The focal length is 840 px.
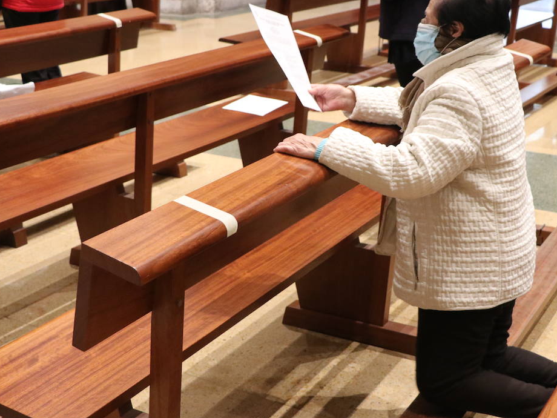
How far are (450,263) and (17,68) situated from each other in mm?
2321

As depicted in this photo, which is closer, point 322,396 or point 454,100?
point 454,100

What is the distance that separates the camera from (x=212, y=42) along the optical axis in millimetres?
7950

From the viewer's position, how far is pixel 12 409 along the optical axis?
1.72 m

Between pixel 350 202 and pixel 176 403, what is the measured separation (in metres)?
1.32

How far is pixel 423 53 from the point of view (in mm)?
1987

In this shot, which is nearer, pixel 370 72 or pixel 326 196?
pixel 326 196

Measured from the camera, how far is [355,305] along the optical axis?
9.31 ft

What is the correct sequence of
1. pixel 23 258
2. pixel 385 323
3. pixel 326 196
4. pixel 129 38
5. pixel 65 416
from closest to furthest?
pixel 65 416 → pixel 326 196 → pixel 385 323 → pixel 23 258 → pixel 129 38

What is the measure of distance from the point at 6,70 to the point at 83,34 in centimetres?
43

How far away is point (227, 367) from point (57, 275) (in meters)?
0.95

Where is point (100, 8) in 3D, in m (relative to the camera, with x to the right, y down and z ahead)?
(-1.86, -2.09, 8.73)

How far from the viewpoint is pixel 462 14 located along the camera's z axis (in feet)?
6.07

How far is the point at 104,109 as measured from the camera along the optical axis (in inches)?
103

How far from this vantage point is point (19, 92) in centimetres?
372

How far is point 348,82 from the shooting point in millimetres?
6363

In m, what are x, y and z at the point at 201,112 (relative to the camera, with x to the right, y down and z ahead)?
(-0.36, -0.46, 3.97)

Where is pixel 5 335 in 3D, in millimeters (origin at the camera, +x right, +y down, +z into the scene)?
(-910, 420, 2816)

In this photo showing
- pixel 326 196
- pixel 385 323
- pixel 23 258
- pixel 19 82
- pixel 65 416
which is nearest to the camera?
pixel 65 416

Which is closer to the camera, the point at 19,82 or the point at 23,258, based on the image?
the point at 23,258

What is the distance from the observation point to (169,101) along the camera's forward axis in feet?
9.42

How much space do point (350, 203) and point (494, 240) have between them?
962 mm

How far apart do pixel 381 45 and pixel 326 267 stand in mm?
5743
